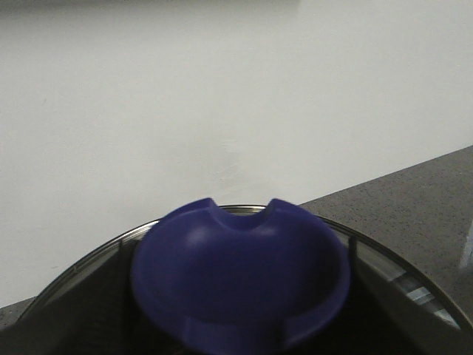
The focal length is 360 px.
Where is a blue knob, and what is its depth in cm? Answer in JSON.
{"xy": [235, 285], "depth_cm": 9.8}
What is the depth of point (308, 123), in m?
0.44
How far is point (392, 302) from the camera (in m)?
0.08
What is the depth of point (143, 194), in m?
0.38
